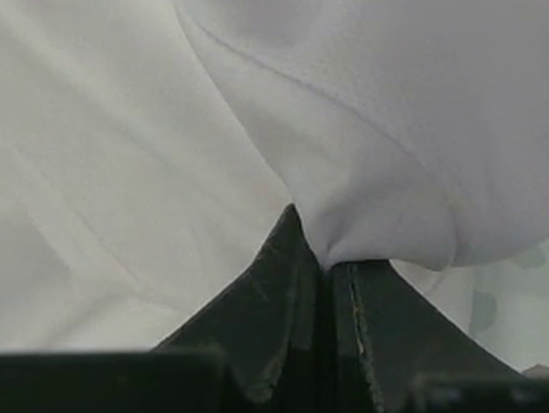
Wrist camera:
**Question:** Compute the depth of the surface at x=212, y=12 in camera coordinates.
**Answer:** Around 16 centimeters.

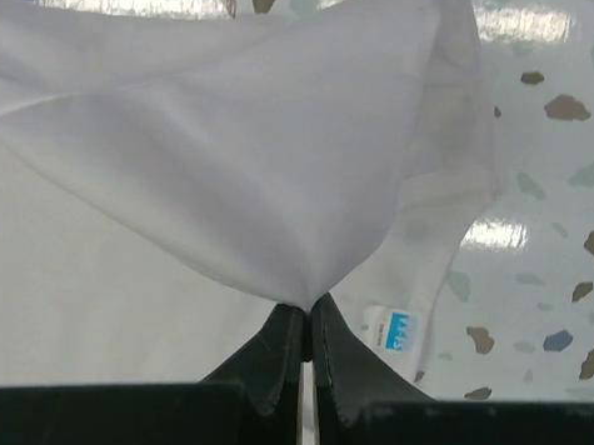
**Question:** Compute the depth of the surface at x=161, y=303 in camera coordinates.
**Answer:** Around 30 centimeters.

